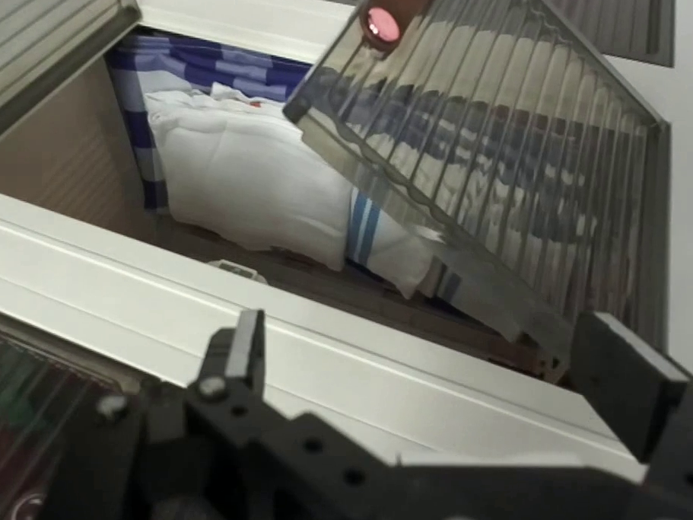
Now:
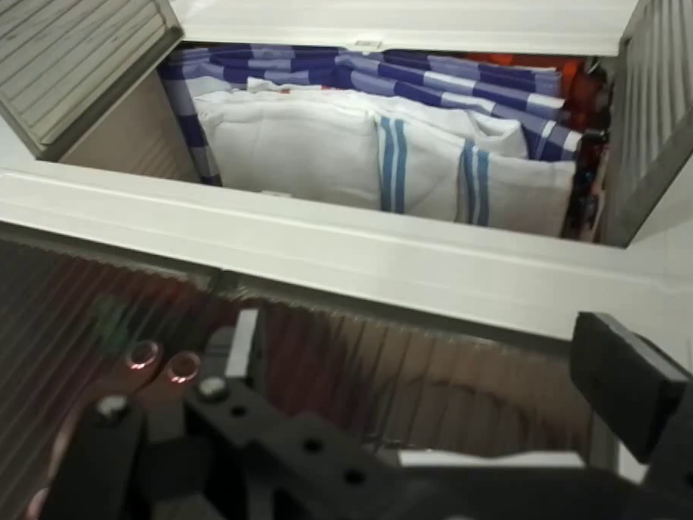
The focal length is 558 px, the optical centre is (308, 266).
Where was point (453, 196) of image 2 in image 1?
[429, 252]
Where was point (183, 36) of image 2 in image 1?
[140, 19]
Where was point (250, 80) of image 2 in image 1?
[216, 86]
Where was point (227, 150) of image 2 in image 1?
[178, 158]
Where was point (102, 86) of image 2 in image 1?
[27, 76]
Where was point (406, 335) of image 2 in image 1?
hidden
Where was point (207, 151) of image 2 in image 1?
[154, 154]
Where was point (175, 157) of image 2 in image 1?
[114, 156]
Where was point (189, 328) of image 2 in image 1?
hidden
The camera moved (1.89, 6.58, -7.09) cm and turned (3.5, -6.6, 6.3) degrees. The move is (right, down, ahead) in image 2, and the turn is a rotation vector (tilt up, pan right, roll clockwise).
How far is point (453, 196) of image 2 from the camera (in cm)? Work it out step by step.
Same point in image 1: (429, 252)
Lens distortion: small
Without the rotation = (429, 252) rotated by (-3.5, 6.6, -6.3) degrees = (498, 269)
Shift in y = 269 - 196 = 73 px
Pixels from centre = 269 - 266 = 3 px
Depth = (focal length * move down - pixels from centre * move ahead) / shift = (558 * 6.58 - 3 * (-7.09)) / 73 = (3671.64 - (-21.27)) / 73 = 3692.91 / 73 = 50.6 cm
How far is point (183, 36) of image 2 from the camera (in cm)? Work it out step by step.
Same point in image 1: (140, 19)
Lens distortion: small
Without the rotation = (140, 19) rotated by (-3.5, 6.6, -6.3) degrees = (188, 80)
Shift in y = 80 - 36 = 44 px
Pixels from centre = 80 - 266 = -186 px
Depth = (focal length * move down - pixels from centre * move ahead) / shift = (558 * 6.58 - (-186) * (-7.09)) / 44 = (3671.64 - 1318.74) / 44 = 2352.9 / 44 = 53.5 cm
